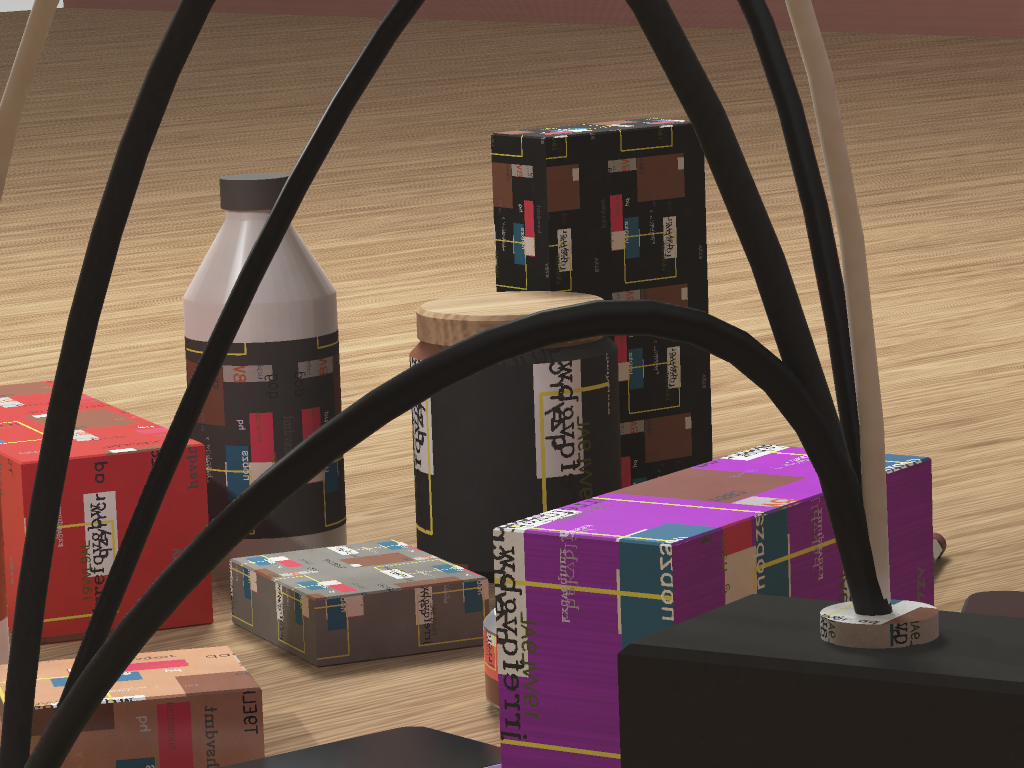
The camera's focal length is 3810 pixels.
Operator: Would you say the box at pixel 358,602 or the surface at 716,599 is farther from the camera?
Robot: the box at pixel 358,602
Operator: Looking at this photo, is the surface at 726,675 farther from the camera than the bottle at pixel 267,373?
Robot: no
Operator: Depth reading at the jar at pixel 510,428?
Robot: 157 centimeters
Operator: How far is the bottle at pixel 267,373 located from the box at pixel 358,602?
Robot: 19 centimeters
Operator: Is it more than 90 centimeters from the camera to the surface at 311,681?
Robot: yes
